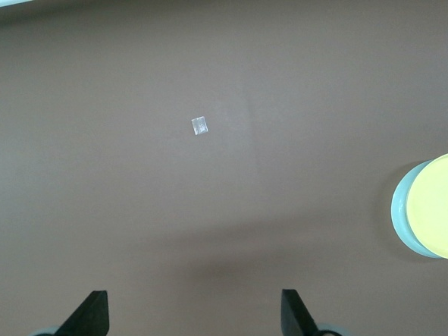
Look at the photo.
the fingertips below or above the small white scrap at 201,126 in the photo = below
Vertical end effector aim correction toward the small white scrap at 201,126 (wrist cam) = up
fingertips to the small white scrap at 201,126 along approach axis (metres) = 0.388
